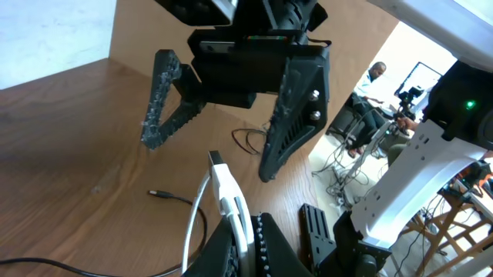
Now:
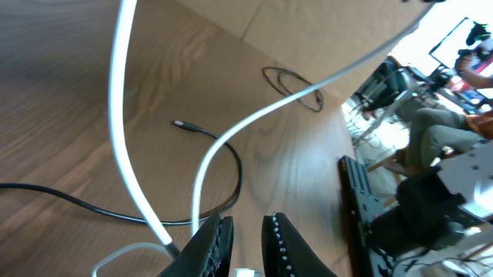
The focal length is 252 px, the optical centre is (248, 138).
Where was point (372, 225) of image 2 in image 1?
[320, 265]
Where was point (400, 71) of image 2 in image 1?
[374, 110]
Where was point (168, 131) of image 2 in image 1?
[144, 199]
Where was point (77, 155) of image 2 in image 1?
[68, 229]
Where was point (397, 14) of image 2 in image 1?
[339, 78]
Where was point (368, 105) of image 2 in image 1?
[352, 142]
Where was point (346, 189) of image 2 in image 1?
[304, 235]
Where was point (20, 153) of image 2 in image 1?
[23, 233]
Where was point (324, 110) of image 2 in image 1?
[289, 162]
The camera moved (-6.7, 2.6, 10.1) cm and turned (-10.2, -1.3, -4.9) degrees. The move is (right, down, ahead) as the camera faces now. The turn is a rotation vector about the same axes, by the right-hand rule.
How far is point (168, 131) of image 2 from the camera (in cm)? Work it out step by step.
Match in image 1: (144, 199)
Lens distortion: small
With the camera's turn undone = (144, 199) rotated by (10.2, 1.3, 4.9) degrees = (150, 144)
Disparity in x = 150 − 168 = -18 px
Pixels from centre = 150 − 248 = -98 px
Depth = (focal length × move right − pixels from centre × move ahead) ÷ disparity = (252 × (-6.7) − (-98) × 10.1) ÷ (-18) = (-1688.4 − (-989.8)) ÷ (-18) = -698.6 ÷ (-18) = 38.8 cm
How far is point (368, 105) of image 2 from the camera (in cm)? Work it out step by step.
Match in image 1: (352, 142)
Lens distortion: small
With the camera's turn undone = (352, 142) rotated by (10.2, 1.3, 4.9) degrees = (361, 106)
Disparity in x = 361 − 368 = -7 px, too small to triangulate
Estimated depth ≈ 338.5 cm
